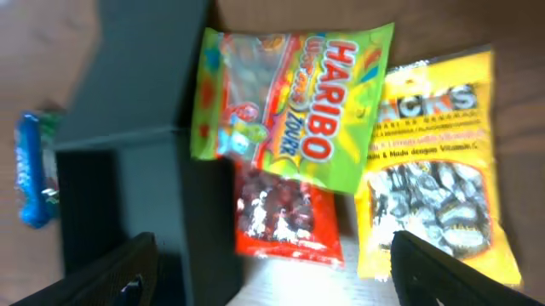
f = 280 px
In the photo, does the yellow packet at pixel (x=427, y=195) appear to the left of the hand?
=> no
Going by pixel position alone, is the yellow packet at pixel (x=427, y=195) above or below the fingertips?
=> above
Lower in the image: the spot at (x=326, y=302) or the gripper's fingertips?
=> the spot at (x=326, y=302)
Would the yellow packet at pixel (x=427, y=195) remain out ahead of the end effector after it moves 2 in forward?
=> yes
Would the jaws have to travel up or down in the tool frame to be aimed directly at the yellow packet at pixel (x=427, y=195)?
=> down
